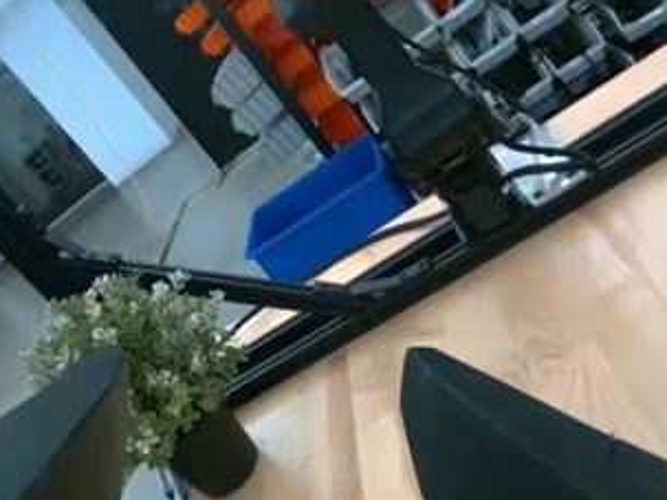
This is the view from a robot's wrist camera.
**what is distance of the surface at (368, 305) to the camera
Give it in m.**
Close to 0.699 meters.

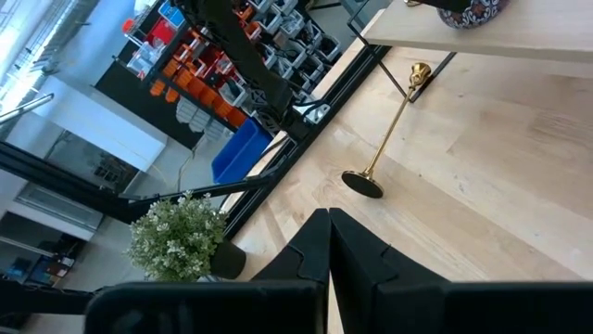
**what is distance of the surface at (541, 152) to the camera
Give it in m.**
Close to 0.325 meters.

